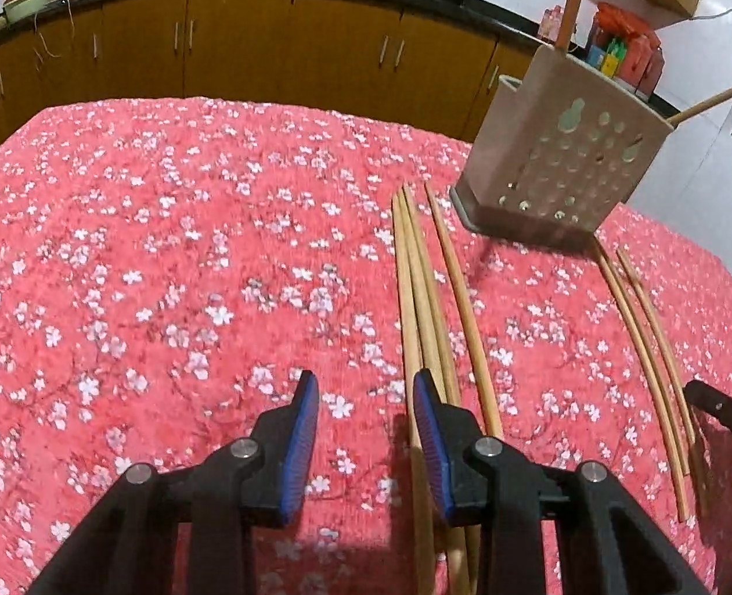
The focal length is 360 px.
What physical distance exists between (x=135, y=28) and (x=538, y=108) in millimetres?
1418

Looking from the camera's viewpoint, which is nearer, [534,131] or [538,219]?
[534,131]

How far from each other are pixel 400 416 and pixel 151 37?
56.83 inches

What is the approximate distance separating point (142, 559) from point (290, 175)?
23.8 centimetres

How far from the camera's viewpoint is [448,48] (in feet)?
3.41

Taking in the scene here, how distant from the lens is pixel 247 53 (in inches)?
39.15

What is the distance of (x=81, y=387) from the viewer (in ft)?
0.38

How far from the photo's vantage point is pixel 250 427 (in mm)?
128

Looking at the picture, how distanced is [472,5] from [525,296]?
1838 mm

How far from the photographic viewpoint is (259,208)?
0.21 m

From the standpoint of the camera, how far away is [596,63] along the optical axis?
51.34 inches

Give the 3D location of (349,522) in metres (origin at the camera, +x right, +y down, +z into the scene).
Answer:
(-0.006, 0.083, 0.113)

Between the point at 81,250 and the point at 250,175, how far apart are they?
0.13 meters

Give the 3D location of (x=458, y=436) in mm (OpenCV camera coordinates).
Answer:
(24, 36, 85)

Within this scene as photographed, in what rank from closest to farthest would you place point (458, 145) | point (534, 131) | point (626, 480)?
point (626, 480) < point (534, 131) < point (458, 145)

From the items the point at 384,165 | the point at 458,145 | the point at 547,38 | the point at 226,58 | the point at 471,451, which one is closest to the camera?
the point at 471,451

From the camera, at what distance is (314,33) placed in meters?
0.97

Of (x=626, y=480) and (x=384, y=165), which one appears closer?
(x=626, y=480)

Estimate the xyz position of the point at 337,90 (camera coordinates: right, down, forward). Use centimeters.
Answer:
(-10.5, -76.2, 115.5)

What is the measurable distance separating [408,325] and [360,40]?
48.36 inches

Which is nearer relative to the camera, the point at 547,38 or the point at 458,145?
the point at 458,145

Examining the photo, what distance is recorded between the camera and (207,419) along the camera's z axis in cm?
12.5

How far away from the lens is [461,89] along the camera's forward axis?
1.17m
